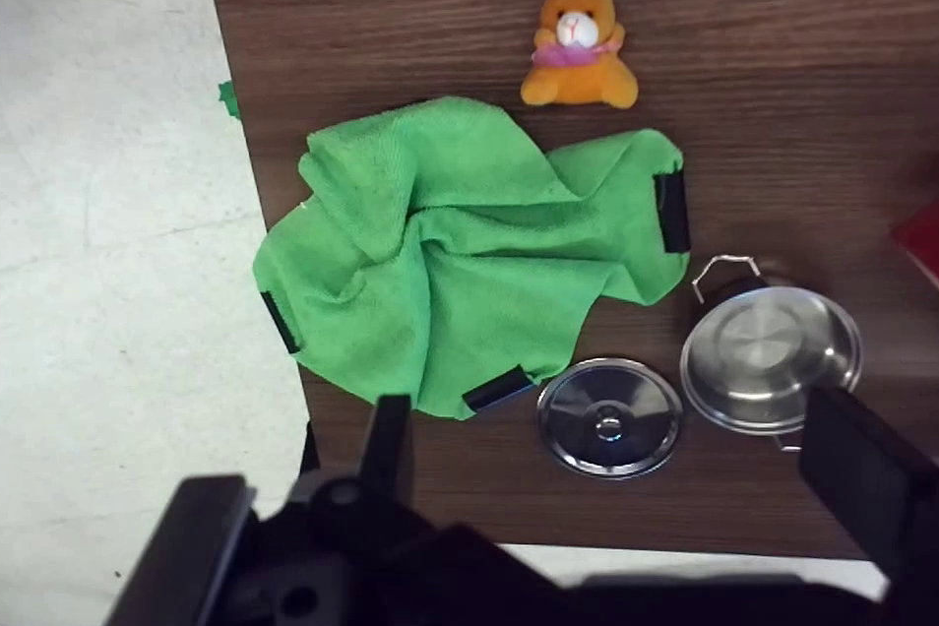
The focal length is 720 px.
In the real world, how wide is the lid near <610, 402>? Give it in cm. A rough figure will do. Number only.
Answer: 10
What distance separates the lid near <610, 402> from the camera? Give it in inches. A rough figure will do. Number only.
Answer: 19
